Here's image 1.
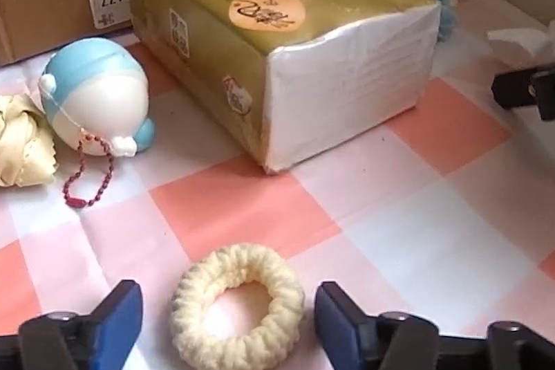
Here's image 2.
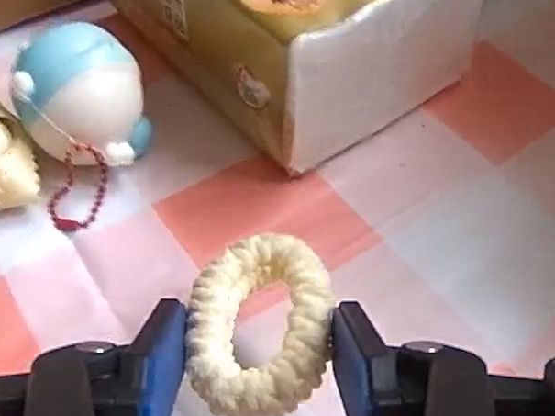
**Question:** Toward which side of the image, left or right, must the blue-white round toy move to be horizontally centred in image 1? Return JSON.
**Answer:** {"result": "right"}

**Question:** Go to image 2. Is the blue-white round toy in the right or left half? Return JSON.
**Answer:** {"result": "left"}

